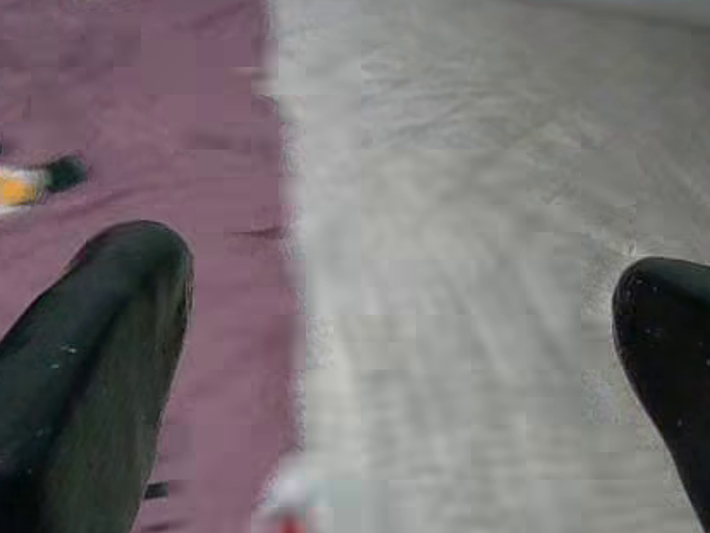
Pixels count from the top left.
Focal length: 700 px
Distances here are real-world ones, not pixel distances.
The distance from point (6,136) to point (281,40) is 44.4 centimeters.
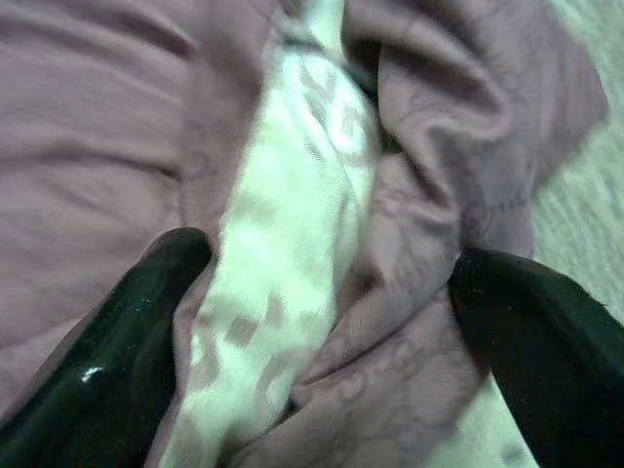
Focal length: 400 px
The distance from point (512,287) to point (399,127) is 4.3 centimeters.
